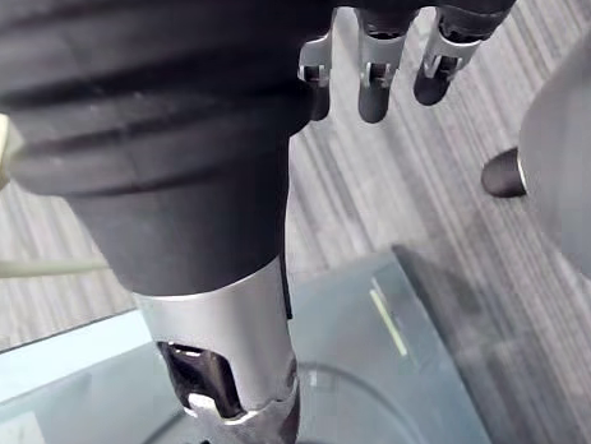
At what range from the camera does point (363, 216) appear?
0.633 metres

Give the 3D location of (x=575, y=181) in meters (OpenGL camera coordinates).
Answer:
(0.115, 0.016, -0.148)

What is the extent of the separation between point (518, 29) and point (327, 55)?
48.3 centimetres

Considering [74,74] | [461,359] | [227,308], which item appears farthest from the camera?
[461,359]

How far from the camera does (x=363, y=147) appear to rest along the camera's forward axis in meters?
0.619

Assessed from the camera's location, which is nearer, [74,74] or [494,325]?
[74,74]

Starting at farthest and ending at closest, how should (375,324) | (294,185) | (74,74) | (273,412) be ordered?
1. (294,185)
2. (375,324)
3. (273,412)
4. (74,74)

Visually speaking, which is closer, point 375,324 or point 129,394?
point 129,394

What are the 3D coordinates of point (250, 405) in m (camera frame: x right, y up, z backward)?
(-0.009, -0.037, -0.081)

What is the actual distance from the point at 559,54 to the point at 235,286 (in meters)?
0.565

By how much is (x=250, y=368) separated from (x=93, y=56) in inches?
2.25

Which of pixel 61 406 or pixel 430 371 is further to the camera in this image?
pixel 430 371

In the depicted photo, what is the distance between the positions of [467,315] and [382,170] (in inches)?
10.03

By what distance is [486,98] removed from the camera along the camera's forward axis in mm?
507

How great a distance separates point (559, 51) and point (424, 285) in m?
0.366

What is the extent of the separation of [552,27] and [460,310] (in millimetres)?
402

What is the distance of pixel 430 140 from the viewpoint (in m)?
0.556

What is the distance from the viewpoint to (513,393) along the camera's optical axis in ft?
1.740

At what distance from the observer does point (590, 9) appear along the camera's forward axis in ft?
1.410

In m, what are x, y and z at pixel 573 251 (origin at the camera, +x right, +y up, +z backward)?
(0.128, -0.014, -0.167)

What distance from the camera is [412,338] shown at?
0.508 meters

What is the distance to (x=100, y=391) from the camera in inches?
9.26

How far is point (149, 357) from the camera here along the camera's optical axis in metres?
0.263
